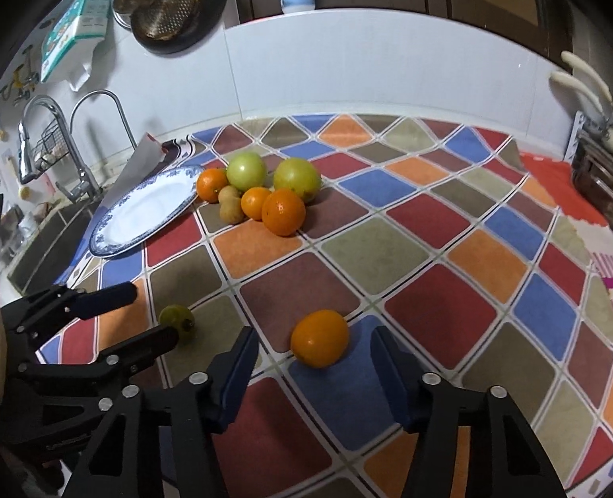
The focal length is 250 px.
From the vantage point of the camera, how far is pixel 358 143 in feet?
1.241

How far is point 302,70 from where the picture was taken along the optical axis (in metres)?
0.354

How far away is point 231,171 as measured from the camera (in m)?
0.271

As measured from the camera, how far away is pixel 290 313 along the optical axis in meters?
0.169

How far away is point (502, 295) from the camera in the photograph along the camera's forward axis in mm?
150

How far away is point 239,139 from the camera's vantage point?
0.436 meters

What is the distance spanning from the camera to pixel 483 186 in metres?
0.261

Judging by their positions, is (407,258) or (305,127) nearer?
(407,258)

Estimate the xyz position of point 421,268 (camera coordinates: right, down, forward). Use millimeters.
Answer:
(93, 15, 182)

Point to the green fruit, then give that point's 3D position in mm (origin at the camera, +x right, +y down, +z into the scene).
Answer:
(174, 315), at (-93, 45, 149)

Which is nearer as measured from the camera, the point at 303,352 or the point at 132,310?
the point at 303,352

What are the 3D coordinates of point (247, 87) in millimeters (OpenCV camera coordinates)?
(-115, -312, 387)

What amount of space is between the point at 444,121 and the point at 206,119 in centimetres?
46.9

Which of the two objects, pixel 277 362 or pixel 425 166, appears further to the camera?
pixel 425 166

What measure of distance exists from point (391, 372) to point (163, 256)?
0.800 feet

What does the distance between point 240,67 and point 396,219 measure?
0.401 meters

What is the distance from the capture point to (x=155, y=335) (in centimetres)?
11.7

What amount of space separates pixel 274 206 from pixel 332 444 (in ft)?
0.604
